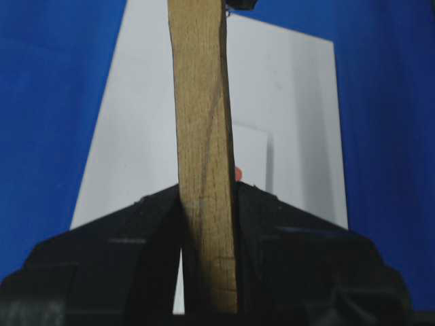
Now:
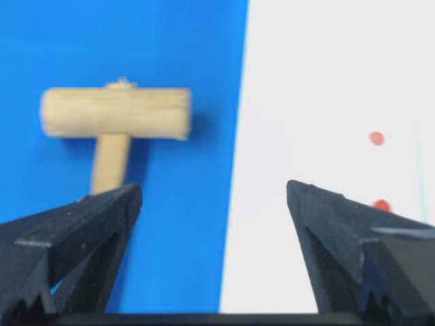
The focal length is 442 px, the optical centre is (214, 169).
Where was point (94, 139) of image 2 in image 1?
out of view
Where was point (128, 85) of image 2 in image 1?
out of view
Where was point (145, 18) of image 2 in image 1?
out of view
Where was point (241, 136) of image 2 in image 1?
[90, 155]
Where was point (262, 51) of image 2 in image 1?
[127, 64]
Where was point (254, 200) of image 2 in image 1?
hidden
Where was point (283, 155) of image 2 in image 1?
[132, 180]
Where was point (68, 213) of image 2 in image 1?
on the gripper
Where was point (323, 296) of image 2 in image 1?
on the gripper
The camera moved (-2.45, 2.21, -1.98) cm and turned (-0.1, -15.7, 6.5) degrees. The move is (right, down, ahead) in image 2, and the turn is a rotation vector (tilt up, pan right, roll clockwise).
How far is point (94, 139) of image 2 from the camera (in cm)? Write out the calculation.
Same point in image 1: out of view, so can't triangulate
Depth ≈ 38.9 cm
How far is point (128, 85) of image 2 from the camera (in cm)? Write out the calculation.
Same point in image 1: out of view, so can't triangulate
Depth ≈ 38.0 cm
